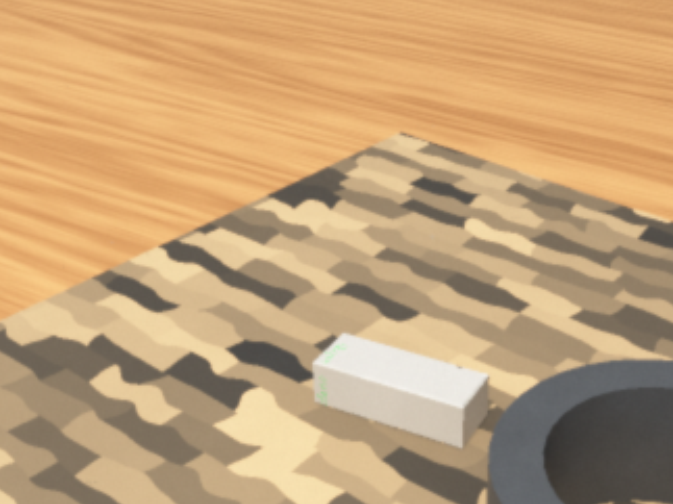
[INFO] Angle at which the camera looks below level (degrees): 29 deg
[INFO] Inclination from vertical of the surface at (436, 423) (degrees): 0 deg
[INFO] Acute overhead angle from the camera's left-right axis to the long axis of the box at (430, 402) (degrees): 31 deg
